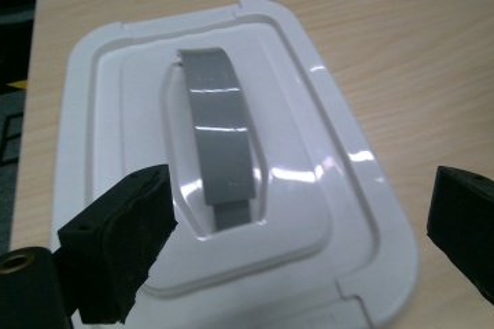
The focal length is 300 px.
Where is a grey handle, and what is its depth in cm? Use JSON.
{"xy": [220, 147], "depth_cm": 13.8}
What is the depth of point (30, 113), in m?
0.194
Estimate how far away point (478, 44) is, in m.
0.230
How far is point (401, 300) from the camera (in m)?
0.129
